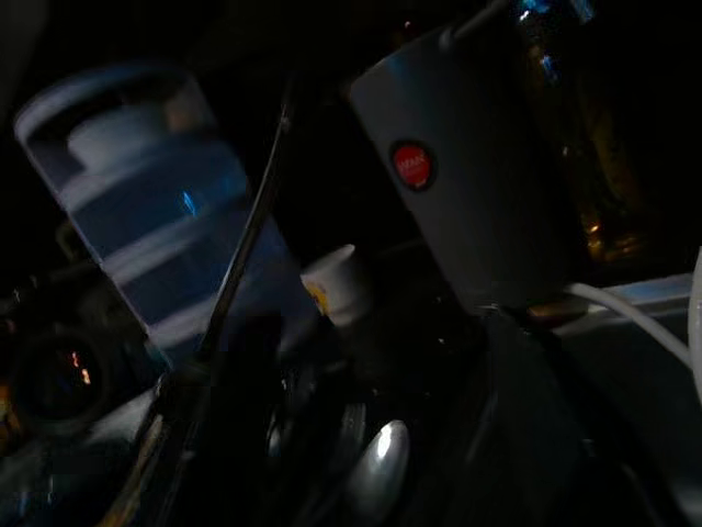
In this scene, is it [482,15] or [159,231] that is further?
[159,231]

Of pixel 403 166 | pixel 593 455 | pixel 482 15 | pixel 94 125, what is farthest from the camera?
pixel 94 125

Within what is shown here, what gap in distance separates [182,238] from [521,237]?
391 millimetres

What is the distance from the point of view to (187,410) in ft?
0.235

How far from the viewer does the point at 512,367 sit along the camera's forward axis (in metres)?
0.090

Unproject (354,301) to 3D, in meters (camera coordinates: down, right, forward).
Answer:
(0.063, 0.006, 0.551)

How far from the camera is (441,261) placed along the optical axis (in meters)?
0.403

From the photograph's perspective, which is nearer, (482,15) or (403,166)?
(482,15)

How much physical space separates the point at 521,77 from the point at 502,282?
164 mm

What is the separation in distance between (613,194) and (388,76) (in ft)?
0.668

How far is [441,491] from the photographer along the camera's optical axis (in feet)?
0.857

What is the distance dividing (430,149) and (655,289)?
8.07 inches

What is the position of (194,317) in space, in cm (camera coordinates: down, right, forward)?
(8.4, -19.4, 54.8)

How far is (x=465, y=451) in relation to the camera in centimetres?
28.9

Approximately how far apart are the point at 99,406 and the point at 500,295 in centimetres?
54.7

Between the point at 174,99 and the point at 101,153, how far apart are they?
11.7 centimetres

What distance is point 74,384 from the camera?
59.7cm

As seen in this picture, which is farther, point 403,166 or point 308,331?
point 308,331

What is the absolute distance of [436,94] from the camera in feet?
1.091

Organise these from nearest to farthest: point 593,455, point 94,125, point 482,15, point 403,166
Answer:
point 593,455
point 482,15
point 403,166
point 94,125

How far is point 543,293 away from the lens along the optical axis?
365 mm

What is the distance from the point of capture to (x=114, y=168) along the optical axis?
53.4 centimetres

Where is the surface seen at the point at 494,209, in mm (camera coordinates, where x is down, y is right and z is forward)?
(-33, 115, 349)
